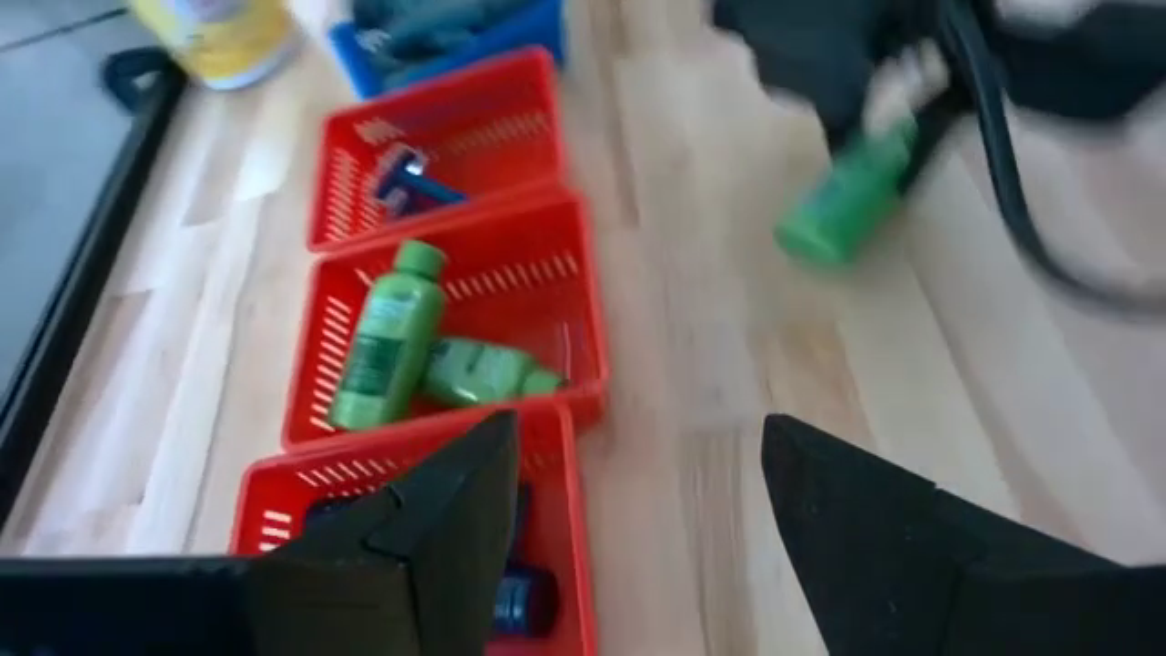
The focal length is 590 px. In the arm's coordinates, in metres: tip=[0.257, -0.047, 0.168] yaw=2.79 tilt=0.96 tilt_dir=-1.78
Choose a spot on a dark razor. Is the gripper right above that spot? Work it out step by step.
Dark razor: pixel (405, 177)
Where the gripper would land: (696, 610)
Gap right in the image ≈ -0.160 m
Gap up in the image ≈ 0.257 m
Image right, in the arm's axes = (cos(yaw), sin(yaw)) = (cos(2.79), sin(2.79)) = (-0.939, 0.344)
Image up, in the arm's axes = (-sin(yaw), cos(yaw)) = (-0.344, -0.939)
Move = gap right × image right + gap up × image up = -0.160 × (-0.939, 0.344) + 0.257 × (-0.344, -0.939) = (0.062, -0.296) m
Goal = tip + move = (0.257, -0.047) + (0.062, -0.296) = (0.319, -0.343) m
Length of the move = √(0.062² + (-0.296)²) = 0.302 m
Lined up (within 0.02 m)? 0.302 ≥ 0.02, so no
